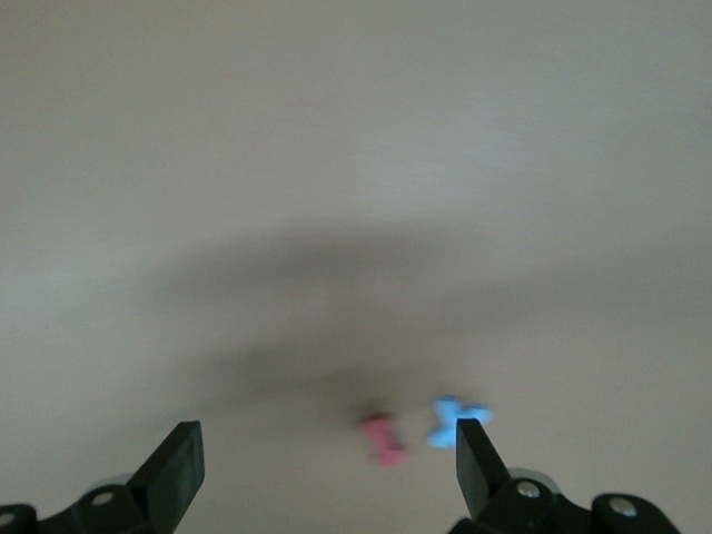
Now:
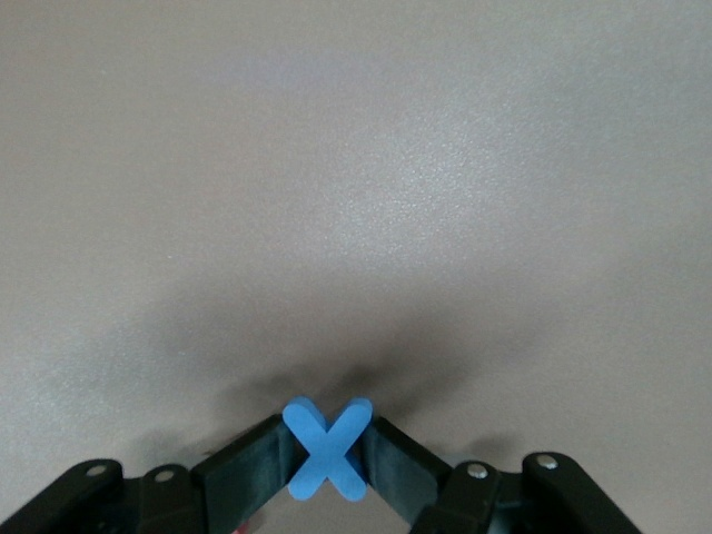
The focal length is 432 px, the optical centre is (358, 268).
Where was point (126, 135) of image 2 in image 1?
[403, 231]
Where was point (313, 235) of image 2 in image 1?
[494, 313]
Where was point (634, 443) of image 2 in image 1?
[632, 461]
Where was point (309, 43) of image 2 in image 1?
[522, 207]
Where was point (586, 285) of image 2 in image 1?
[634, 376]
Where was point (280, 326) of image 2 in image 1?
[462, 356]
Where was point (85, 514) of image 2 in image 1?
on the gripper
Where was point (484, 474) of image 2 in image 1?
on the gripper
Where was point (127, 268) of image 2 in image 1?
[385, 305]
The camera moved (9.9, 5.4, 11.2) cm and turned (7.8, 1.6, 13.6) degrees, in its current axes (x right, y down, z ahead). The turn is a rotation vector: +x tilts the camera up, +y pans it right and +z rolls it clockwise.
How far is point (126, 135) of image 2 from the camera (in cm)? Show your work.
Same point in image 1: (403, 231)
Lens distortion: small
With the camera's turn undone = (403, 231) rotated by (-7.8, -1.6, -13.6) degrees = (388, 281)
Shift in x = 388 - 126 = 262 px
Pixels from centre = 388 - 358 = 30 px
Depth = (focal length * move right - pixels from centre * move ahead) / shift = (432 * 9.9 - 30 * 11.2) / 262 = (4276.8 - 336) / 262 = 3940.8 / 262 = 15.0 cm
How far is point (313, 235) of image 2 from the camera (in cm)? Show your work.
Same point in image 1: (494, 313)
Lens distortion: small
With the camera's turn undone = (494, 313) rotated by (-7.8, -1.6, -13.6) degrees = (497, 340)
Shift in x = 497 - 313 = 184 px
Pixels from centre = 497 - 358 = 139 px
Depth = (focal length * move right - pixels from centre * move ahead) / shift = (432 * 9.9 - 139 * 11.2) / 184 = (4276.8 - 1556.8) / 184 = 2720 / 184 = 14.8 cm
